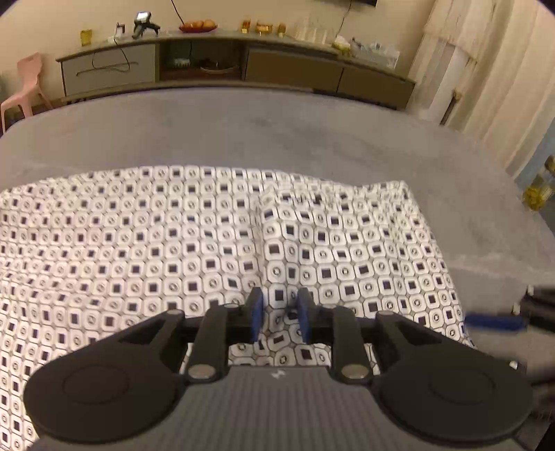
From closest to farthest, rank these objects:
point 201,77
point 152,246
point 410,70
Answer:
point 152,246
point 201,77
point 410,70

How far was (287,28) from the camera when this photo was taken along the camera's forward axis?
1.339 metres

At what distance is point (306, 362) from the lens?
0.144 m

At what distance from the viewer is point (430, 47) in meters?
1.330

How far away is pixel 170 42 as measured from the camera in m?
1.090

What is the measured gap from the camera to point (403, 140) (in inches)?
16.89

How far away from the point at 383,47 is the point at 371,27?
0.603 feet

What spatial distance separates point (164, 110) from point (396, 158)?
0.364 metres

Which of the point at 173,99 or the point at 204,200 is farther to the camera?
the point at 173,99

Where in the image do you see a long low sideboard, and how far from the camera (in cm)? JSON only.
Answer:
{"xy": [222, 66], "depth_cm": 129.8}

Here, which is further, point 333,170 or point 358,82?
point 358,82

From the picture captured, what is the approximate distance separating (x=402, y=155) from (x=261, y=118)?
0.235 meters

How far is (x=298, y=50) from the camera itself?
1268 millimetres

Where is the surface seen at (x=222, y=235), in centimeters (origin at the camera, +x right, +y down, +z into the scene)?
(-4.5, -0.4, 20.3)

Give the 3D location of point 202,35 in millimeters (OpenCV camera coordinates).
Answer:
(-438, -1149, 1085)

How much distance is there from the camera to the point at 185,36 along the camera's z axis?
3.428ft

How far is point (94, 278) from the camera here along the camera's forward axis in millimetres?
161
